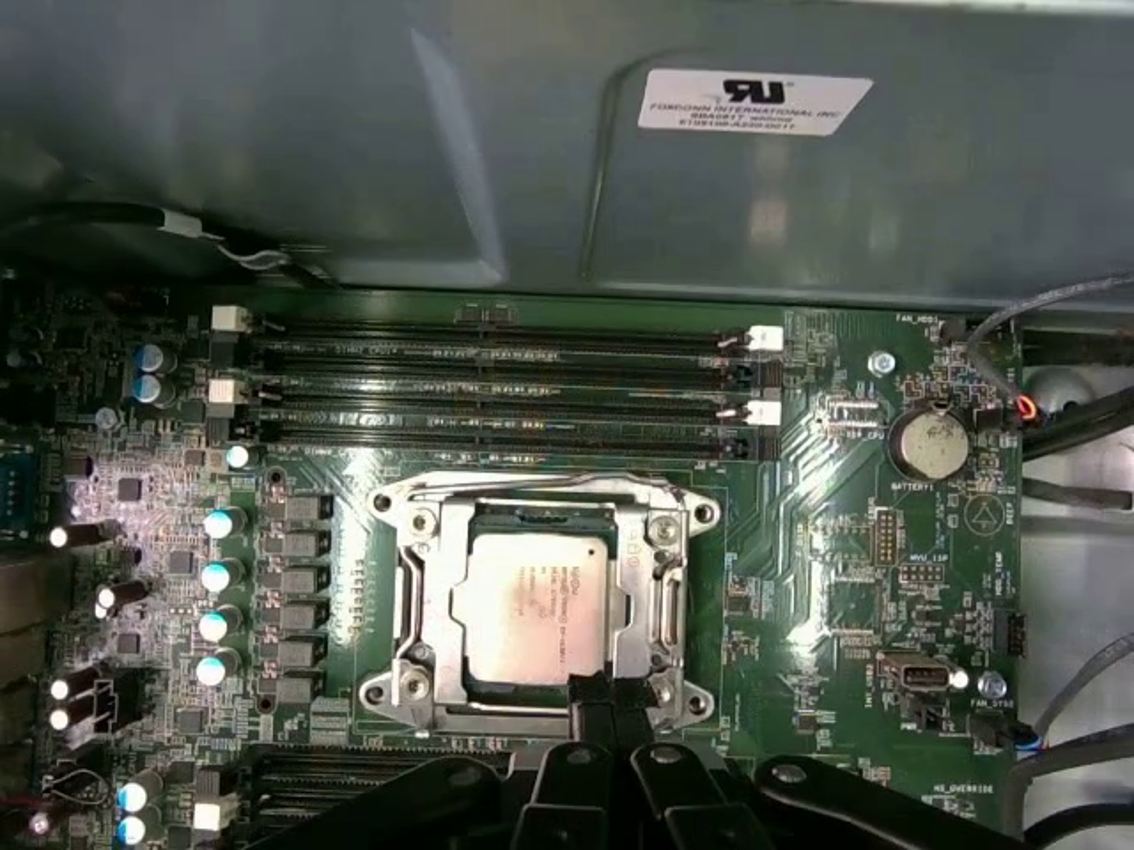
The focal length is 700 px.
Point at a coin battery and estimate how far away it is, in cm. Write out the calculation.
Location: (931, 445)
Endpoints: (886, 440), (970, 440)
Apparent size = 970 - 886 = 84 px
Actual size ≈ 2.3 cm
Depth = focal length × actual size / apparent size = 700 × 2.3 / 84 = 19.2 cm
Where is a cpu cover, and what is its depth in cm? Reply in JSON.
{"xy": [420, 594], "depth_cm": 20.0}
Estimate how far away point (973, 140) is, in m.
0.107
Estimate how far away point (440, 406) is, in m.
0.204
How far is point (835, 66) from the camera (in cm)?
8.9
